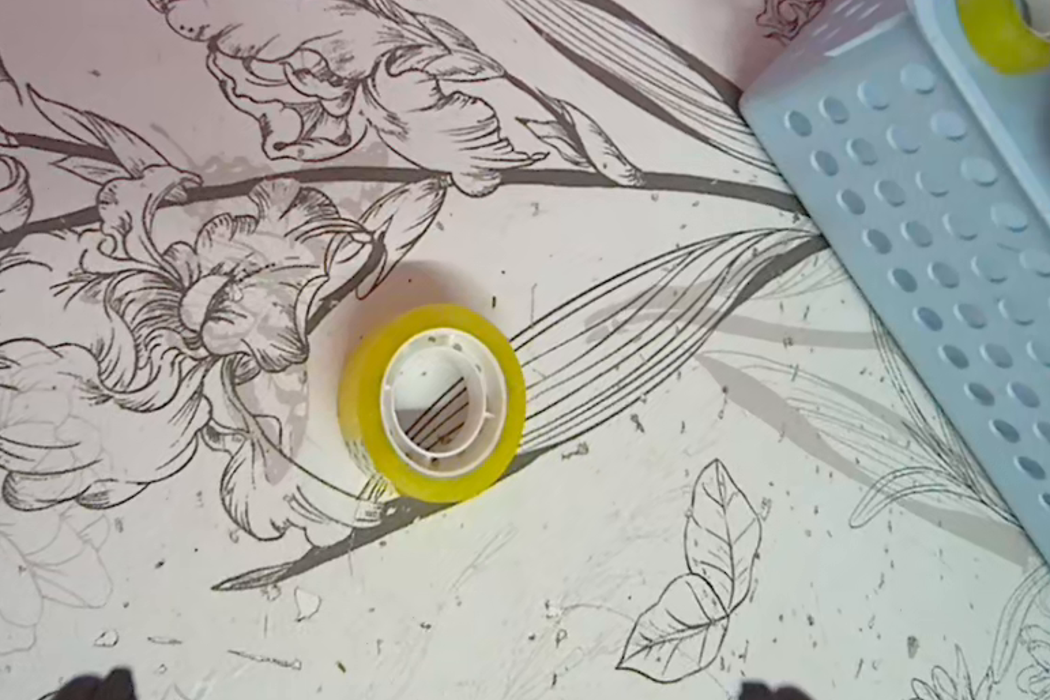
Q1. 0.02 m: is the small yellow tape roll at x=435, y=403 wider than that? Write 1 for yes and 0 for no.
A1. 1

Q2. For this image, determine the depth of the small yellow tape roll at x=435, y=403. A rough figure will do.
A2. roughly 26 cm

